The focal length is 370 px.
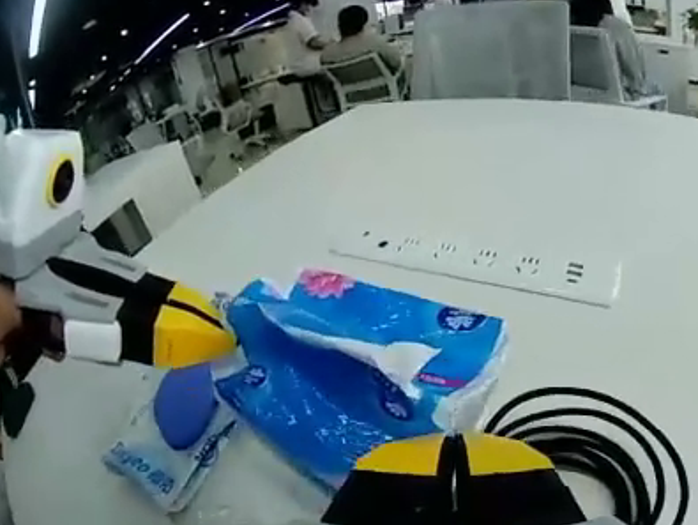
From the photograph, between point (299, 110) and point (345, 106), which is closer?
point (345, 106)

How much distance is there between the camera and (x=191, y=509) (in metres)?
0.226

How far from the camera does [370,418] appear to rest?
0.480 ft

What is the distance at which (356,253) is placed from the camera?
0.418 m

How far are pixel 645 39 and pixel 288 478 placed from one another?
306.7cm

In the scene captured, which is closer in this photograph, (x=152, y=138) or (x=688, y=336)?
(x=688, y=336)

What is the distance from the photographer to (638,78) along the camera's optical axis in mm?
1074

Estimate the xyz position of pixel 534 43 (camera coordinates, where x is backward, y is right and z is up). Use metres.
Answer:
(-0.765, 0.441, 0.581)

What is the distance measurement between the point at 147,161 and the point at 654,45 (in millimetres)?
3409

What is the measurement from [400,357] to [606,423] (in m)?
0.153

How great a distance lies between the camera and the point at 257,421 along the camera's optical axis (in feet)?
0.564

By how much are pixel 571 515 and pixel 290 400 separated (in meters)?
0.136

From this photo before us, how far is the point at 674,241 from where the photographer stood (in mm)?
270

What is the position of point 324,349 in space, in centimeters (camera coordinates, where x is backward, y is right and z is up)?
(-16.8, -1.2, -3.9)

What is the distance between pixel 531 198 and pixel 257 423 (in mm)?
381

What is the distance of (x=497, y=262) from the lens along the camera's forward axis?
0.333 m

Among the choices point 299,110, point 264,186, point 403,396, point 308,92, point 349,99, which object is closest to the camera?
point 403,396

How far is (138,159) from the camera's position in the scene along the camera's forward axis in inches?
83.99

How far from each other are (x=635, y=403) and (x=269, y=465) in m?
0.258

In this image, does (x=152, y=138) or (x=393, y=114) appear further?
(x=152, y=138)

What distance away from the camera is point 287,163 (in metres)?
0.776

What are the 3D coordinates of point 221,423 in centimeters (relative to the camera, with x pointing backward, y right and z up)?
(-27.7, -11.1, -12.7)

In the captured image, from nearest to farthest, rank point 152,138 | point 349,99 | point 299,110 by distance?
point 349,99
point 152,138
point 299,110
